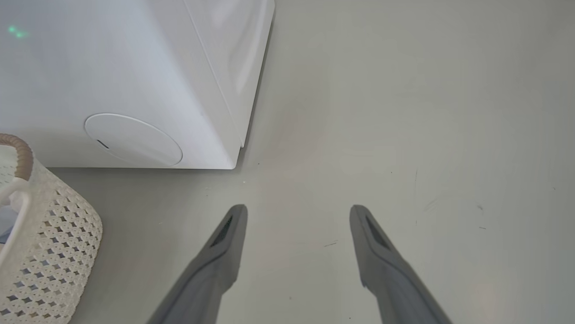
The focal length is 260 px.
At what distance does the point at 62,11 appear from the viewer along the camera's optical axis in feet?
0.558

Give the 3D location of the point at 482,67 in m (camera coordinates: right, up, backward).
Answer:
(0.306, 0.148, -0.409)

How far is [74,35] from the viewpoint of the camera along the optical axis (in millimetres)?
186

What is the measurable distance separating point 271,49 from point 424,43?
0.270m

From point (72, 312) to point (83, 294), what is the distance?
2.2 cm

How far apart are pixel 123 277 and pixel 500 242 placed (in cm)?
42.4

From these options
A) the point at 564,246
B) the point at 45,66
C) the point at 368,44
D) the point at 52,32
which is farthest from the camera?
the point at 368,44

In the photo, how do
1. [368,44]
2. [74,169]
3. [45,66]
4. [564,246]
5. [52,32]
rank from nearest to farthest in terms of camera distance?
[52,32], [45,66], [564,246], [74,169], [368,44]

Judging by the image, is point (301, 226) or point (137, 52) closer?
point (137, 52)

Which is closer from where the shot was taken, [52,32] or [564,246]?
[52,32]

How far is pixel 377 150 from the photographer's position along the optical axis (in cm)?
35.3

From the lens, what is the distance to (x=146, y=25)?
6.87 inches

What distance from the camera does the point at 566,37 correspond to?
0.422 meters

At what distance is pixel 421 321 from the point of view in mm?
58

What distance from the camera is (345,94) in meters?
0.417

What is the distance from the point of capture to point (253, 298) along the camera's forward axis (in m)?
0.274

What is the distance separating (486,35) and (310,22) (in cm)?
31.5

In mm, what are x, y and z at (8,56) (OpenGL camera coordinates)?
(-230, 87, -208)

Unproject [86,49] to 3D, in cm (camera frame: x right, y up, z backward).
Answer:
(-15.1, 8.4, -19.5)

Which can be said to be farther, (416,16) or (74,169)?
(416,16)

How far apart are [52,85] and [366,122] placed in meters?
0.356

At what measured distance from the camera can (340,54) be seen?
471 mm

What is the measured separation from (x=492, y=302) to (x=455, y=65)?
0.346m
